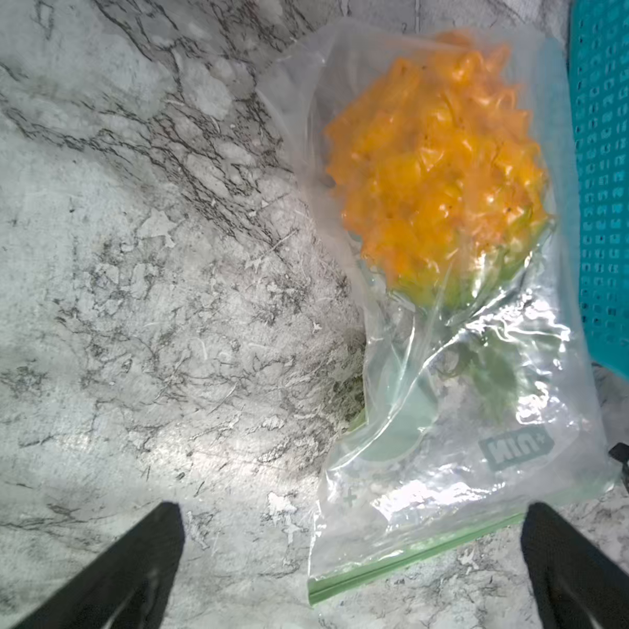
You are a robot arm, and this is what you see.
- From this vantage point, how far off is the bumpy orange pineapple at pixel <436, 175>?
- 16.3 cm
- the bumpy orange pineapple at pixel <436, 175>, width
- 9.9 cm
